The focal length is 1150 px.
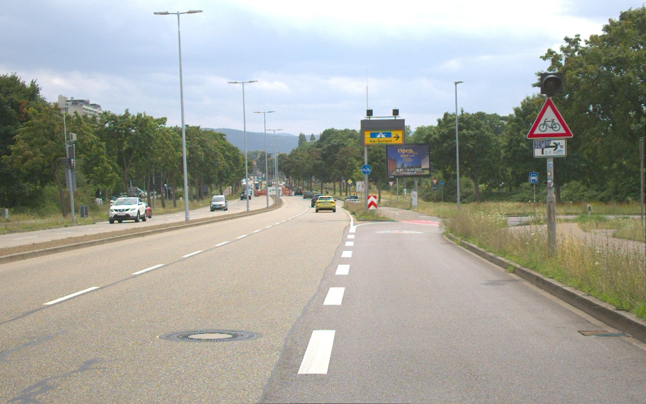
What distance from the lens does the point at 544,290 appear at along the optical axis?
18.4 m

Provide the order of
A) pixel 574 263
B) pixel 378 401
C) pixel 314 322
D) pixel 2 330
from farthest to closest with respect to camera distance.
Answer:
pixel 574 263 → pixel 314 322 → pixel 2 330 → pixel 378 401

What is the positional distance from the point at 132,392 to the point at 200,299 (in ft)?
25.5

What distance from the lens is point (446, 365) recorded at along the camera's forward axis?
33.8 feet

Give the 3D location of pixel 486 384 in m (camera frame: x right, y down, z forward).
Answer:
(1.33, 1.49, 9.26)

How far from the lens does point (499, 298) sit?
55.7ft

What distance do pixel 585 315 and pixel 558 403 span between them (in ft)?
21.3

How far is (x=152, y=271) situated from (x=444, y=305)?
25.9ft

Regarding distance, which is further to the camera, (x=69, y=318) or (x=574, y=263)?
(x=574, y=263)

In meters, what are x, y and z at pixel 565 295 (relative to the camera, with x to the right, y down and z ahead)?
(3.61, 1.43, 17.06)

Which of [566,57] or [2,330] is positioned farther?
[566,57]

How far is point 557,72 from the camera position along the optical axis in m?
68.7

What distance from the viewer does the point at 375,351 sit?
10991mm

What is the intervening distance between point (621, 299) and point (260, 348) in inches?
192

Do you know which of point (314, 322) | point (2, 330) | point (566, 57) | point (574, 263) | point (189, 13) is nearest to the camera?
point (2, 330)

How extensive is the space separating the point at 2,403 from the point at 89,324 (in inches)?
195

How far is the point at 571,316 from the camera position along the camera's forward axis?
14.5 meters

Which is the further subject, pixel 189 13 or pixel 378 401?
pixel 189 13

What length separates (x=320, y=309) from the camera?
15047 mm

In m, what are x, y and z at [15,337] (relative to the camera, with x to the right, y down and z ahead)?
(-3.20, 1.45, 12.07)

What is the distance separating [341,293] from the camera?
17.4m

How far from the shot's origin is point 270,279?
20231 mm

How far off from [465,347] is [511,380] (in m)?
1.92
